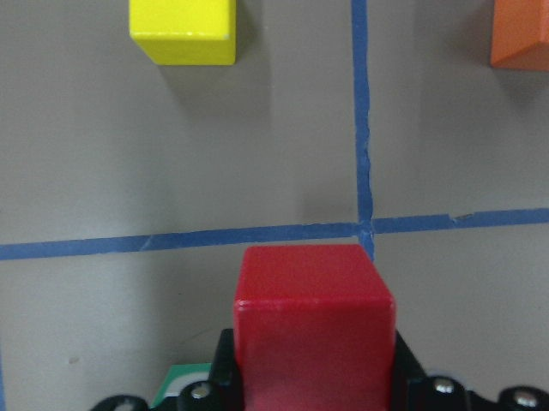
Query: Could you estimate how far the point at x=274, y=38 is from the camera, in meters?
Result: The point at x=274, y=38 is at a depth of 0.245 meters.
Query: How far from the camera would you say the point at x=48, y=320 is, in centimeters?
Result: The point at x=48, y=320 appears at a camera distance of 25.2 centimeters.
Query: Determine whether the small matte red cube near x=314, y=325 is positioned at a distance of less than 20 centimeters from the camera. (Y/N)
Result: Y.
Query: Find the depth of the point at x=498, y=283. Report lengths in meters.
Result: The point at x=498, y=283 has a depth from the camera of 0.261 meters.
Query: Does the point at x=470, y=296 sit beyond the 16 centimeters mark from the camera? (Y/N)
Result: Y.
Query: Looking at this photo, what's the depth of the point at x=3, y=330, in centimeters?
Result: In camera coordinates, the point at x=3, y=330 has a depth of 25.1 centimeters.
